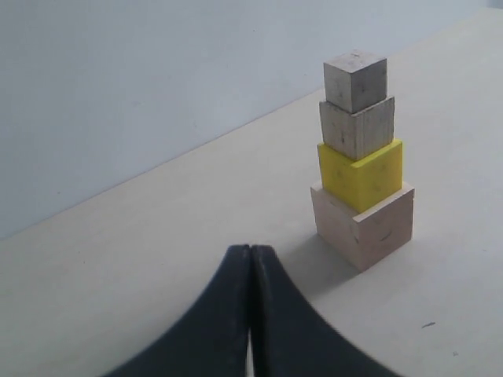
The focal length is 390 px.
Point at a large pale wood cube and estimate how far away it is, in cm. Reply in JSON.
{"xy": [365, 237], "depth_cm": 37.4}
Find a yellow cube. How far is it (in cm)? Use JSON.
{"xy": [362, 182], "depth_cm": 34.6}
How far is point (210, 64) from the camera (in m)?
0.60
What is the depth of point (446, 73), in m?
0.70
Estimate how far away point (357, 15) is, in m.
0.71
